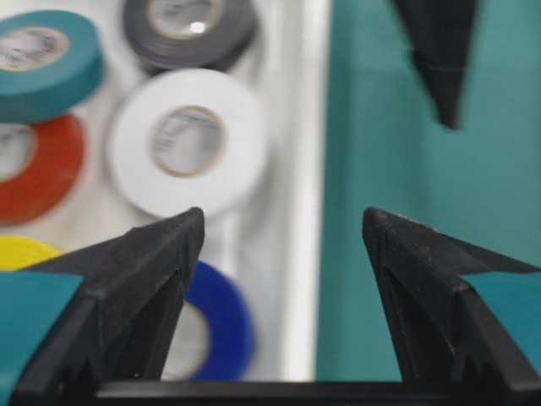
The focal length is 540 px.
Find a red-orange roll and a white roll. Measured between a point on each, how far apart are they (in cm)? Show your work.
Red-orange roll: at (44, 152), depth ≈ 26.1 cm
White roll: at (188, 145), depth ≈ 27.0 cm
Difference across the image ≈ 6.9 cm
Depth difference = 27.0 − 26.1 = 0.9 cm
Straight-line distance = √(difference across the image² + depth difference²) = √(6.9² + 0.9²) = 7.0 cm
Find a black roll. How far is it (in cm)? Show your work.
Location: (162, 50)
Edge pixels: (126, 36), (254, 36)
Apparent size = 254 − 126 = 128 px
Real size ≈ 6.5 cm
Depth = focal length × real size ÷ apparent size = 540 × 6.5 ÷ 128 = 27.4 cm
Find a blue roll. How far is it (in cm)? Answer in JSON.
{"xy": [51, 59], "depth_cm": 25.7}
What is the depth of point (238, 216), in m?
0.261
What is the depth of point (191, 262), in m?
0.163
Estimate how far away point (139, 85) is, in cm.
28.6
